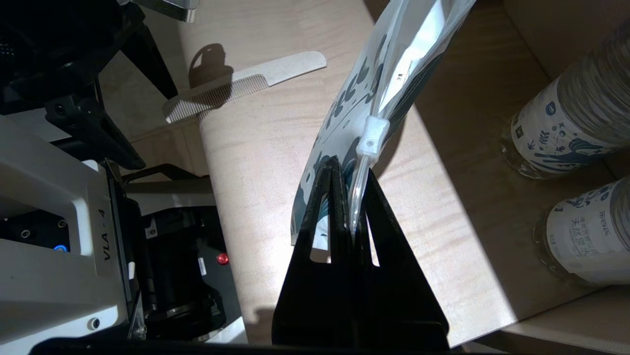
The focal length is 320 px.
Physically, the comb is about 6.7 inches in length.
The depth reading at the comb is 12.6 inches.
